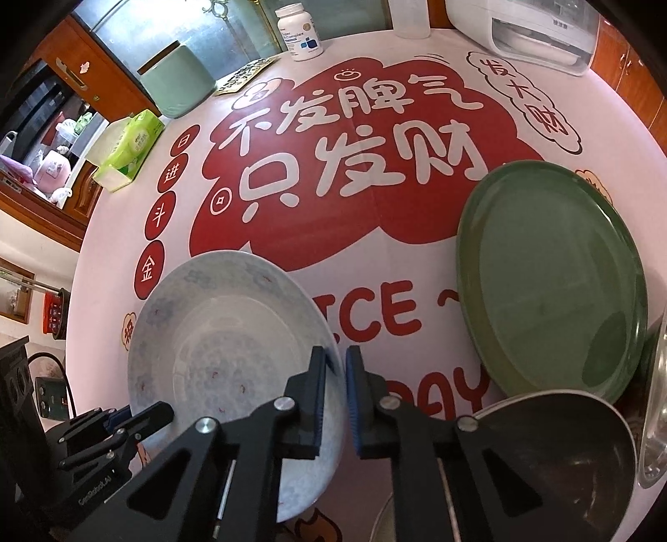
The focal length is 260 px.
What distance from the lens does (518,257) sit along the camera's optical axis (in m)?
0.12

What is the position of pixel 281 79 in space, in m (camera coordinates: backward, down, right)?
(-0.261, -0.288, -0.074)

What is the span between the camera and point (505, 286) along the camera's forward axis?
4.79 inches

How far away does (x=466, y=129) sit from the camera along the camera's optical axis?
0.554 feet

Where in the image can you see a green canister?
(177, 81)

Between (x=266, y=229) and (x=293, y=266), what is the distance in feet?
0.13

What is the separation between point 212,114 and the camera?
0.28 meters

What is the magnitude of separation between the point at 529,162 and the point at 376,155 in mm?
120

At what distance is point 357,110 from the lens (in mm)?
202

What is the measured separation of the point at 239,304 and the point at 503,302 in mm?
164

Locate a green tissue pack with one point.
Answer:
(129, 151)

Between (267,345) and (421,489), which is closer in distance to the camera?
(421,489)

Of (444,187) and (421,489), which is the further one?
(444,187)

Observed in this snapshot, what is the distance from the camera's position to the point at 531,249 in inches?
4.85

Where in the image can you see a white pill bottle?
[298, 31]

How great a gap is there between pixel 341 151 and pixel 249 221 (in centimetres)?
9.4

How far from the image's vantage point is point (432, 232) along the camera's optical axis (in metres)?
0.15

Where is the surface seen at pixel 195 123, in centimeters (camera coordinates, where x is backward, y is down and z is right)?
(-28.5, -24.9, -21.1)

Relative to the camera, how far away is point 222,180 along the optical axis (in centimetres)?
21.7

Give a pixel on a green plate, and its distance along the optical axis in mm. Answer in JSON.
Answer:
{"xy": [550, 284], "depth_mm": 117}

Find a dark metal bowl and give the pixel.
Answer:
(554, 454)
